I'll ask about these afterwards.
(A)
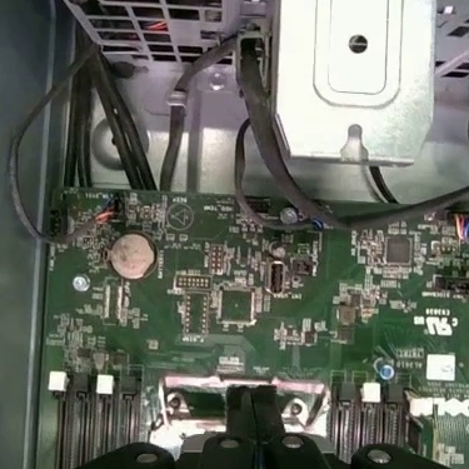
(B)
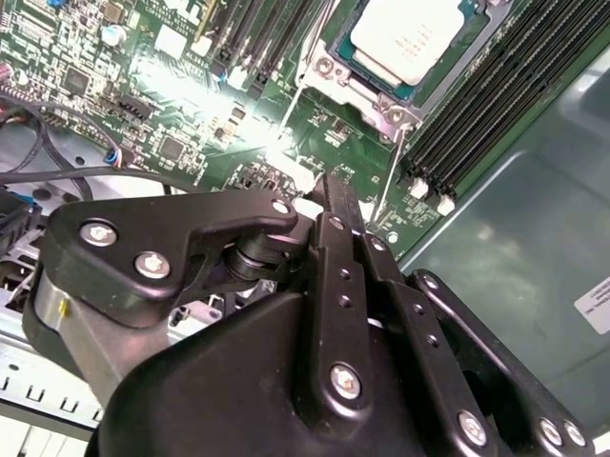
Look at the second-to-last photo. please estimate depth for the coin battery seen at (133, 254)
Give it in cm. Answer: 22.5 cm.
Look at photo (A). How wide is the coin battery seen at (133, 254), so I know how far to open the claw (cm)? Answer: 2.2 cm.
